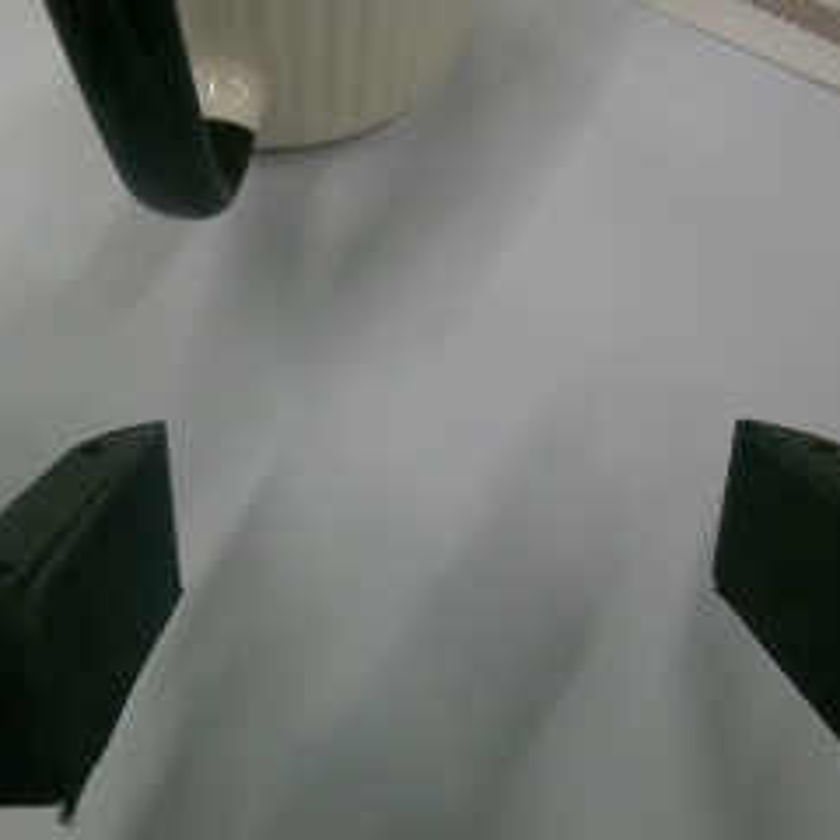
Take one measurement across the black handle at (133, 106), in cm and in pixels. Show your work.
Physical size ≈ 1.3 cm
Endpoints: (99, 127), (189, 72)
Size in pixels = sqrt((189 - 99)^2 + (127 - 72)^2) = 105 px
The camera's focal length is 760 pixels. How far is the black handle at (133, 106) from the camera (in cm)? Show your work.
Depth = focal length * physical size / size in pixels = 760 * 1.3 / 105 = 9.4 cm
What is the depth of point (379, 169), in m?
0.155
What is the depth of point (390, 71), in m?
0.141
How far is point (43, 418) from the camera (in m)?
0.130
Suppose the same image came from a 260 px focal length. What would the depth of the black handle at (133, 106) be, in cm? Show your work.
Depth = focal length * physical size / size in pixels = 260 * 1.3 / 105 = 3.2 cm
